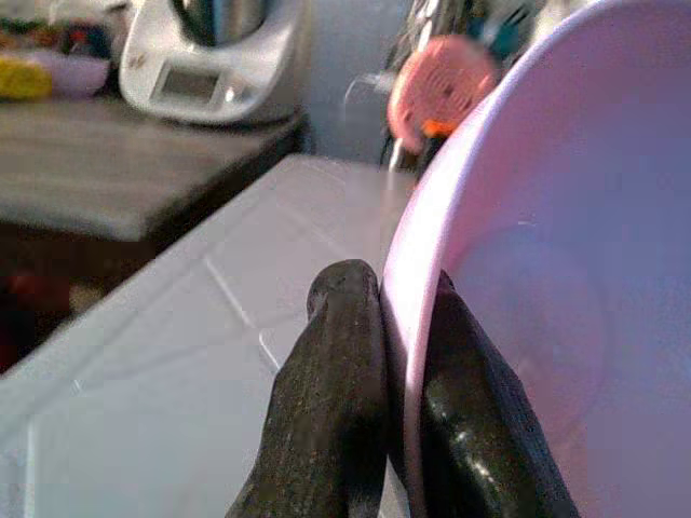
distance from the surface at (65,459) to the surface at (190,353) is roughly 68 millimeters
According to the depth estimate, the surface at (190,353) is 215 millimeters from the camera.
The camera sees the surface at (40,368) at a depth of 197 millimeters.
